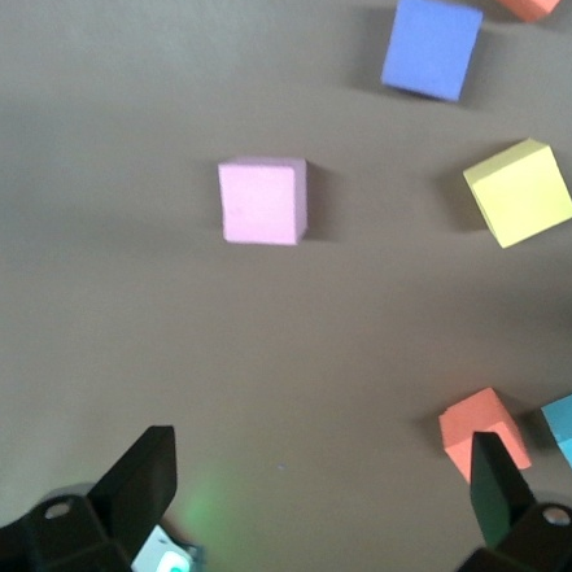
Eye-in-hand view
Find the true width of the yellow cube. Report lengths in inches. 2.5 in wide.
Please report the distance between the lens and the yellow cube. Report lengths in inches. It's about 15.4 in away.
